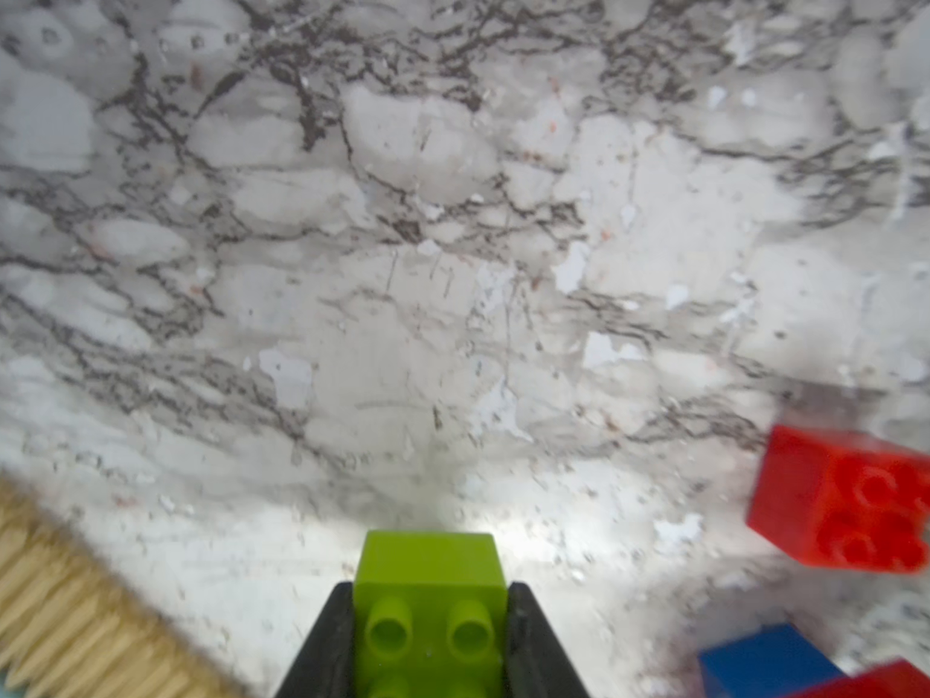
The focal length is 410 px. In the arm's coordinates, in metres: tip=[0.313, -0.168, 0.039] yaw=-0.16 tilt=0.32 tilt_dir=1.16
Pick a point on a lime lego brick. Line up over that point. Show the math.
Lime lego brick: pixel (431, 629)
Spot straight below the gripper: (422, 600)
Offset right in the picture ≈ 0.000 m
Offset up in the picture ≈ 0.006 m, after correcting for the viewing angle (in raw pixels, the point is below the landing spot)
Picture right, in the arm's axes = (cos(yaw), sin(yaw)) = (cos(-0.16), sin(-0.16)) = (0.987, -0.159)
Picture up, in the arm's axes = (-sin(yaw), cos(yaw)) = (0.159, 0.987)
Move = offset right × picture right + offset up × picture up = 0.000 × (0.987, -0.159) + 0.006 × (0.159, 0.987) = (0.001, 0.006) m
Goal = tip + move = (0.313, -0.168) + (0.001, 0.006) = (0.314, -0.162) m
Length of the move = √(0.001² + 0.006²) = 0.006 m
Lined up before the move (within 0.02 m)? 0.006 < 0.02, so yes
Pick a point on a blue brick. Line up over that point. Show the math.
Blue brick: pixel (764, 665)
Spot straight below the gripper: (422, 600)
Offset right in the picture ≈ 0.105 m
Offset up in the picture ≈ -0.039 m
Picture right, in the arm's axes = (cos(yaw), sin(yaw)) = (cos(-0.16), sin(-0.16)) = (0.987, -0.159)
Picture up, in the arm's axes = (-sin(yaw), cos(yaw)) = (0.159, 0.987)
Move = offset right × picture right + offset up × picture up = 0.105 × (0.987, -0.159) + (-0.039) × (0.159, 0.987) = (0.097, -0.055) m
Goal = tip + move = (0.313, -0.168) + (0.097, -0.055) = (0.410, -0.223) m
Length of the move = √(0.097² + (-0.055)²) = 0.112 m
Lined up before the move (within 0.02 m)? 0.112 ≥ 0.02, so no
